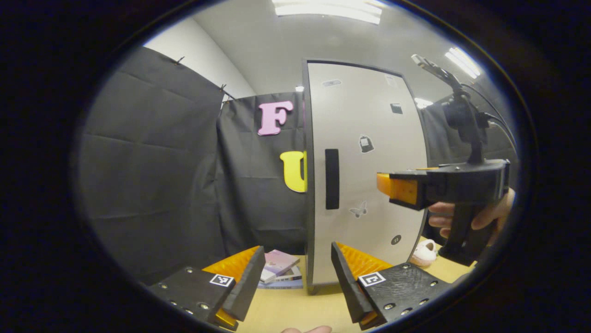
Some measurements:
Operator: When you look at this photo, can you tell me which of the two, the point at (x=265, y=113) or the point at (x=308, y=135), is positioned farther away from the camera that took it? Format: JSON
Robot: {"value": "point at (x=265, y=113)"}
Operator: 12 inches: is the point at (x=190, y=175) farther than that from the camera? Format: JSON
Robot: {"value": true}
Operator: How far is the point at (x=240, y=107) from me, looking through this camera in inches? Format: JSON
Robot: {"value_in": 44.1}
Operator: If I'm looking through this camera, how far away is the point at (x=272, y=147) in inches? Format: JSON
Robot: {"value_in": 41.6}
Operator: Work out how far the point at (x=386, y=166) is from the camera's viewpoint. [inches] Format: JSON
Robot: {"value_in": 14.1}
